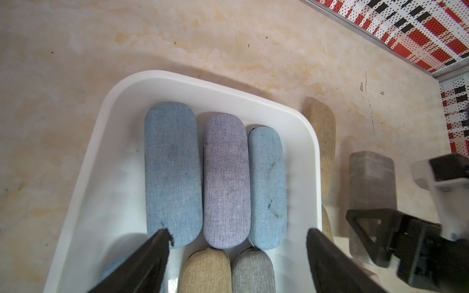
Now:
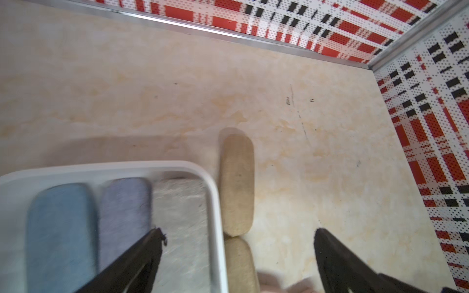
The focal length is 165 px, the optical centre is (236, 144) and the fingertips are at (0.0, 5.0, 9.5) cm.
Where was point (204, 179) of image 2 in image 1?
[309, 131]
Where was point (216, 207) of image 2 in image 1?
[317, 160]
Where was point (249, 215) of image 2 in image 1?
[329, 182]
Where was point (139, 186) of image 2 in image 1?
[240, 124]
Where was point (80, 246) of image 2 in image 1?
[192, 163]
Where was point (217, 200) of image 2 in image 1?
[319, 154]
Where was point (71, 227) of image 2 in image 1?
[185, 143]
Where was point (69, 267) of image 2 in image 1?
[184, 178]
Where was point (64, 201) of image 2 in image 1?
[178, 117]
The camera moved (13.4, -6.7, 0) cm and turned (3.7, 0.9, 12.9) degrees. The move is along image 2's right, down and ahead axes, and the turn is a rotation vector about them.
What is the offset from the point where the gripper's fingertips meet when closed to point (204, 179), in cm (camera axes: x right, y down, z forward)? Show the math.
In image 1: (309, 131)
Lens distortion: small
Without the rotation = (309, 131) rotated by (-3.7, -0.9, -12.9) degrees = (302, 126)
Shift in x = 302 - 204 = 98 px
Pixels from centre = 302 - 236 = 66 px
Depth = (focal length * move right - pixels from centre * move ahead) / shift = (165 * 13.4 - 66 * 0) / 98 = (2211 - 0) / 98 = 2211 / 98 = 22.6 cm
Right of the camera ~ -4.3 cm
Down from the camera ~ 4.4 cm
From the fingertips = (right, down, depth) - fingertips = (-4.3, 4.4, 22.6) - (0.0, 5.0, 9.5) = (-4.3, -0.6, 13.1) cm
Between the fingers? no
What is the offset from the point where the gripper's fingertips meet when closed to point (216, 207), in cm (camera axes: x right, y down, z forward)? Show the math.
In image 1: (317, 160)
Lens distortion: small
Without the rotation = (317, 160) rotated by (-3.7, -0.9, -12.9) degrees = (317, 152)
Shift in x = 317 - 216 = 101 px
Pixels from centre = 317 - 236 = 81 px
Depth = (focal length * move right - pixels from centre * move ahead) / shift = (165 * 13.4 - 81 * 0) / 101 = (2211 - 0) / 101 = 2211 / 101 = 21.9 cm
Right of the camera ~ -2.6 cm
Down from the camera ~ 7.8 cm
From the fingertips = (right, down, depth) - fingertips = (-2.6, 7.8, 21.9) - (0.0, 5.0, 9.5) = (-2.6, 2.8, 12.4) cm
Between the fingers? no
